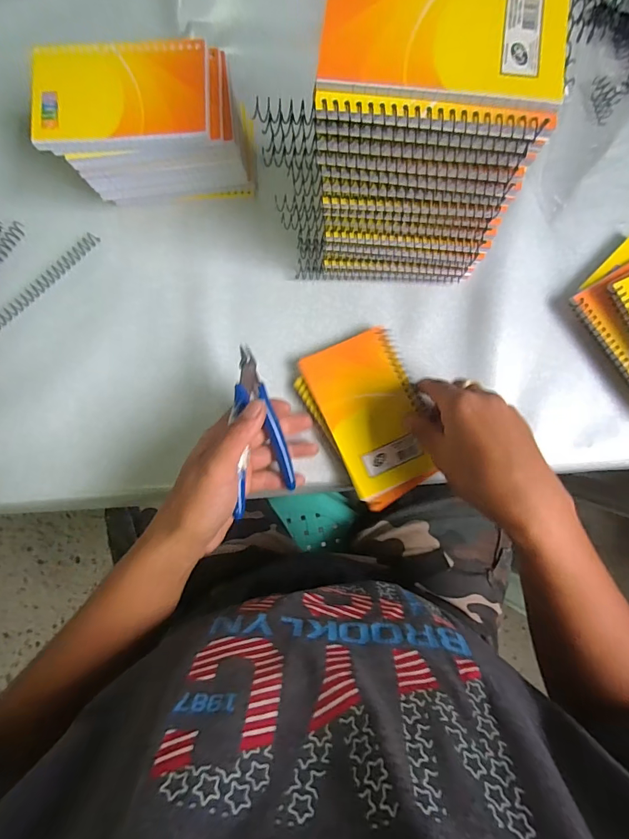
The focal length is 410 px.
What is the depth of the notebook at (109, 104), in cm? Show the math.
Edge pixels: (30, 100), (208, 90)
Actual size parallel to the image plane ≈ 13.5 cm
Size in pixels = √((208 − 30)² + (100 − 90)²) = 178 px
Distance from the camera = focal length × actual size / size in pixels = 410 × 13.5 / 178 = 31.1 cm
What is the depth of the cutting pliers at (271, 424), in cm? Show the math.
Edge pixels: (240, 346), (242, 517)
Actual size parallel to the image plane ≈ 12.9 cm
Size in pixels = √((242 − 240)² + (517 − 346)²) = 171 px
Distance from the camera = focal length × actual size / size in pixels = 410 × 12.9 / 171 = 30.9 cm
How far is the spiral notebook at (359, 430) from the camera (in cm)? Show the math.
Edge pixels: (331, 345), (405, 493)
Actual size parallel to the image plane ≈ 14.1 cm
Size in pixels = √((405 − 331)² + (493 − 345)²) = 165 px
Distance from the camera = focal length × actual size / size in pixels = 410 × 14.1 / 165 = 35.0 cm
